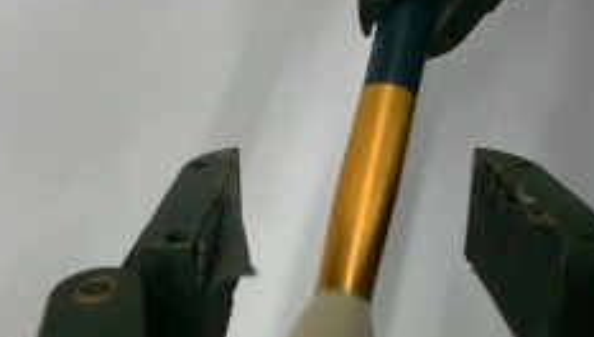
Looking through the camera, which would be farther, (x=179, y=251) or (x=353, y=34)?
(x=353, y=34)

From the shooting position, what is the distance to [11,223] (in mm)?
180

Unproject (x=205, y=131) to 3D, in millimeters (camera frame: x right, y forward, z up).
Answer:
(-31, 190, 13)

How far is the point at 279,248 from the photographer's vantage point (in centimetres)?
18.5

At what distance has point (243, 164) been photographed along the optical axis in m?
0.189

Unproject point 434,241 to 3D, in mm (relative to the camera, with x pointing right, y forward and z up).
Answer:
(47, 189, -25)

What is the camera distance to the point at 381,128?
0.106 metres

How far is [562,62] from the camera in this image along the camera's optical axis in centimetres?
20.6

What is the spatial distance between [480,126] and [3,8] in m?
0.173

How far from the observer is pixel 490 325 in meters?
0.185

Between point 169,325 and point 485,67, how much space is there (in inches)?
6.54

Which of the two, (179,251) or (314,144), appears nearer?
(179,251)

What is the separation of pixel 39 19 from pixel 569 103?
0.637 feet

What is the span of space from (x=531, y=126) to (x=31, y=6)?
18.4cm

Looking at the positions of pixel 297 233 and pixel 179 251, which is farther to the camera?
pixel 297 233

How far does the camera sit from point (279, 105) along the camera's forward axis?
0.194 metres

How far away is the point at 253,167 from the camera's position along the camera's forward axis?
189mm

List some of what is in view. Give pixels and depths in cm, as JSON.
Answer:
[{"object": "gold ferrule", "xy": [365, 185], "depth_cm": 10.5}]
